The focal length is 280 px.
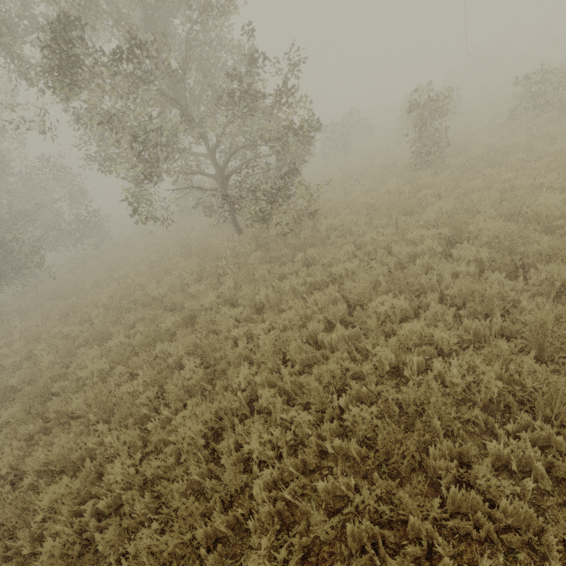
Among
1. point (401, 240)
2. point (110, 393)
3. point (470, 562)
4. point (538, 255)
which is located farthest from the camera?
point (401, 240)

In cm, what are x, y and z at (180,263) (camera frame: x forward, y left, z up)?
(1214, 438, 85)

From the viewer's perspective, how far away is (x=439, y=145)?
11367 mm

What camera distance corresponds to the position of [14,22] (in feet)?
28.2

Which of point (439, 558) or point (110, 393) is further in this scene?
point (110, 393)

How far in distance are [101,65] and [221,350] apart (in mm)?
7152

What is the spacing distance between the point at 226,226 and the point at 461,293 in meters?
11.7

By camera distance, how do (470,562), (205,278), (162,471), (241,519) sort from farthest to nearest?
(205,278) → (162,471) → (241,519) → (470,562)

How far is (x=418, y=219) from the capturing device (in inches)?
327

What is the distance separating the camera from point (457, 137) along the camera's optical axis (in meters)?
14.0

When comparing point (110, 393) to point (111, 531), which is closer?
point (111, 531)

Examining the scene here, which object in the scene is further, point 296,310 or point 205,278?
point 205,278

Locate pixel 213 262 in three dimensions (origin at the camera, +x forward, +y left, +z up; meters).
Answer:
(10.95, 2.69, 0.80)

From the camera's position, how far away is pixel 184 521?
3.57 m

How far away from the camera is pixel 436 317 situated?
4.89 m

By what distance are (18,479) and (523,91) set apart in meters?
20.8

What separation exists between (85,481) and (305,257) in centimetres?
695

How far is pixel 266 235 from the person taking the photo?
1042 cm

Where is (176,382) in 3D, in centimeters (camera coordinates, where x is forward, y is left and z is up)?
(570, 215, -201)

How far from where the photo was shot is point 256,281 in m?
8.35

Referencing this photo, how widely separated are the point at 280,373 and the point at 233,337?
1815 mm

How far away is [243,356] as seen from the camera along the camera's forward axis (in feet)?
19.3
